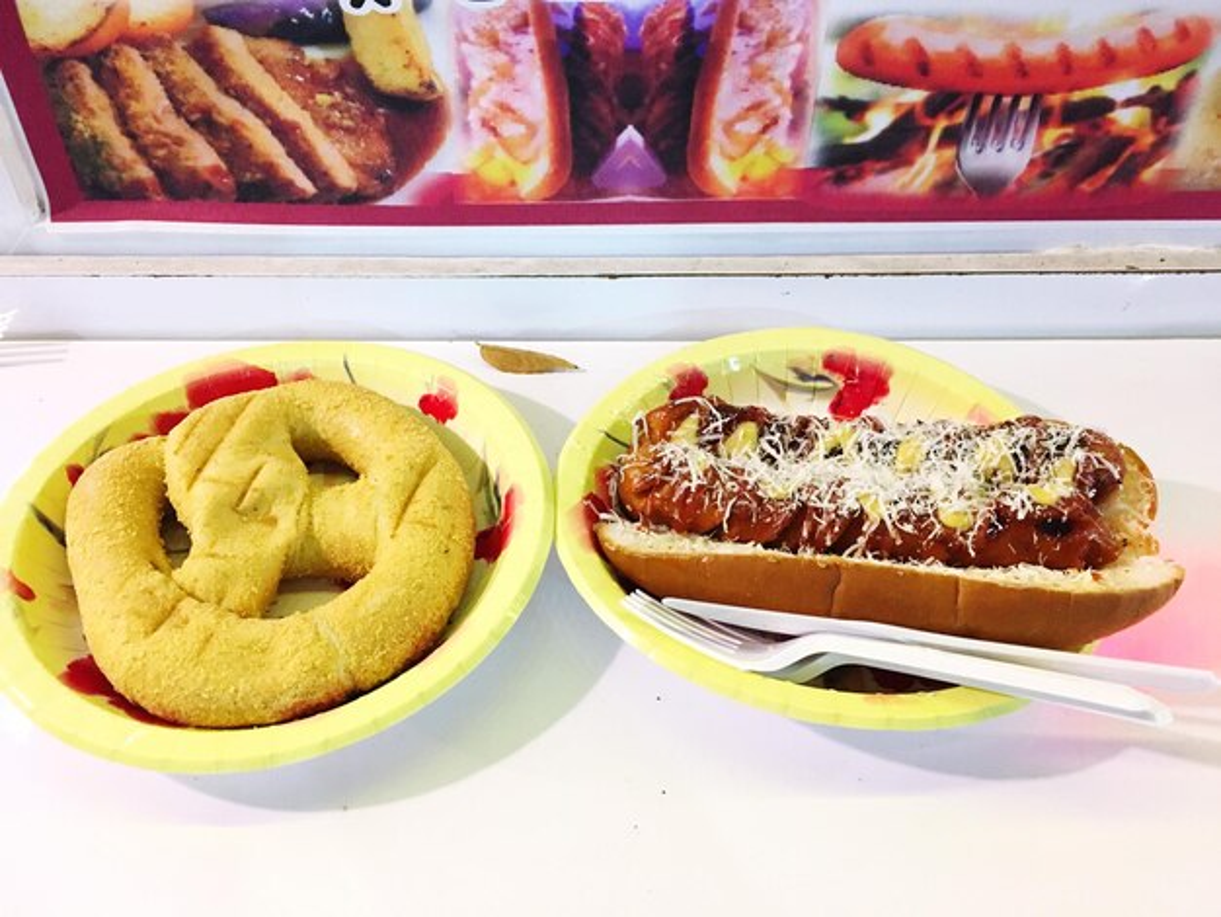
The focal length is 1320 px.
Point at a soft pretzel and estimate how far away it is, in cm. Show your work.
Location: (262, 545)
Edges: (82, 615), (465, 490)
Size in the image = √((465 - 82)² + (615 - 490)²) = 403 px
Actual size ≈ 11.8 cm
Depth = focal length × actual size / size in the image = 1320 × 11.8 / 403 = 38.7 cm
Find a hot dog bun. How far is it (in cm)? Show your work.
Location: (917, 588)
Edges: (607, 558), (1181, 582)
Size in the image = √((1181 - 607)² + (582 - 558)²) = 575 px
Actual size ≈ 16.6 cm
Depth = focal length × actual size / size in the image = 1320 × 16.6 / 575 = 38.1 cm
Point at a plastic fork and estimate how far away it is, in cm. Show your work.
Location: (894, 658)
Edges: (625, 603), (1167, 709)
Size in the image = √((1167 - 625)² + (709 - 603)²) = 552 px
Actual size ≈ 15.2 cm
Depth = focal length × actual size / size in the image = 1320 × 15.2 / 552 = 36.3 cm
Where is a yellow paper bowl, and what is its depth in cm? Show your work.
Location: (783, 391)
Edges: (748, 336), (802, 718)
Size in the image = √((802 - 748)² + (718 - 336)²) = 386 px
Actual size ≈ 13.2 cm
Depth = focal length × actual size / size in the image = 1320 × 13.2 / 386 = 45.1 cm
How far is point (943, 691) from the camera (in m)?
0.362
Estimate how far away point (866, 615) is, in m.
0.385
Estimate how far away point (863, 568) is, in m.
0.381
